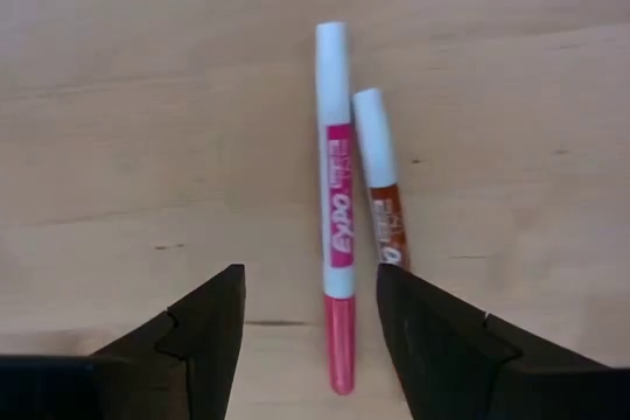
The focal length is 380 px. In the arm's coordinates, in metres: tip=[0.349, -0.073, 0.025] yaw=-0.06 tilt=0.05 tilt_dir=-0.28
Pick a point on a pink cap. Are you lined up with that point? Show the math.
Pink cap: at (341, 344)
Spot straight below the gripper: (289, 240)
Error right in the picture ~ 0.018 m
Error up in the picture ~ -0.039 m
Picture right, in the arm's axes = (cos(yaw), sin(yaw)) = (cos(-0.06), sin(-0.06)) = (0.998, -0.060)
Picture up, in the arm's axes = (-sin(yaw), cos(yaw)) = (0.060, 0.998)
Move = error right * picture right + error up * picture up = 0.018 * (0.998, -0.060) + (-0.039) * (0.060, 0.998) = (0.016, -0.040) m
Target = tip + move = (0.349, -0.073) + (0.016, -0.040) = (0.365, -0.113) m
Distance to move = sqrt(0.016**2 + (-0.040)**2) = 0.043 m
Lined up (within 0.02 m)? 0.043 >= 0.02, so no
